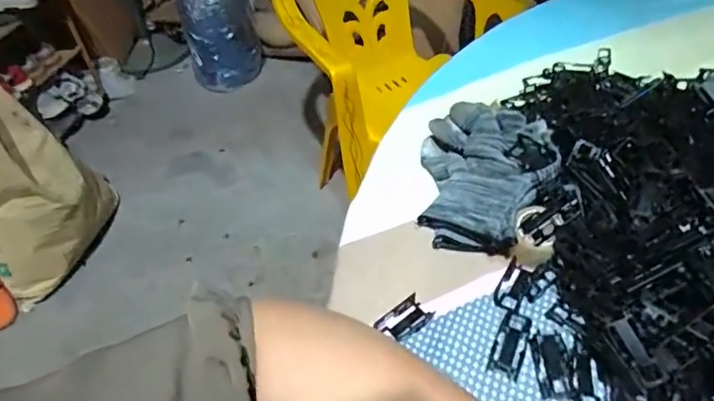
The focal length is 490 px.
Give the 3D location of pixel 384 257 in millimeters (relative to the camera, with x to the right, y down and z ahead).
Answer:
(20, 42, 364)

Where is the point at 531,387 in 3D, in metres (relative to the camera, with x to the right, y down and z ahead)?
(0.101, 0.109, 0.285)

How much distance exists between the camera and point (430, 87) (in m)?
0.53

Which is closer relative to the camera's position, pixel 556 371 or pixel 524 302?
pixel 556 371

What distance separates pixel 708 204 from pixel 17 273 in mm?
1560

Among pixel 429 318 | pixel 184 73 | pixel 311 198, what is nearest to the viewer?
pixel 429 318

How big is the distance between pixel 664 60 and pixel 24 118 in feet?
4.83

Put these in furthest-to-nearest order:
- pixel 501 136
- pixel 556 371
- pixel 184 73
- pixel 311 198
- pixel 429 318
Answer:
1. pixel 184 73
2. pixel 311 198
3. pixel 501 136
4. pixel 429 318
5. pixel 556 371

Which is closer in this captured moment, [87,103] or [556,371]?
[556,371]

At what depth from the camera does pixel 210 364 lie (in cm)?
23.4

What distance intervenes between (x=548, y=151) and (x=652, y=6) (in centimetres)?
39.4

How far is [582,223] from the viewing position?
33.3cm

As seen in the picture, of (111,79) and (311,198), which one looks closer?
(311,198)

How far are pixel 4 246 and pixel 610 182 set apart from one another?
146.1 centimetres

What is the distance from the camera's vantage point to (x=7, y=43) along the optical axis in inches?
77.38

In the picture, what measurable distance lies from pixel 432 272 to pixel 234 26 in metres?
2.03

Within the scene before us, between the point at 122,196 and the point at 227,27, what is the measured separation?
86.1 cm

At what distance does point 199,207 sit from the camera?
180.7 cm

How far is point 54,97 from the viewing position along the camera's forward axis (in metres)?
2.01

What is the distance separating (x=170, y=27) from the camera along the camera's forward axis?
2.56 m

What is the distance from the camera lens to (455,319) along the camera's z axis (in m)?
0.32

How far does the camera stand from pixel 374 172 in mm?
450

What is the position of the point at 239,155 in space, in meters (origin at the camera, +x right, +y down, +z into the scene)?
(-0.439, -0.166, 1.826)
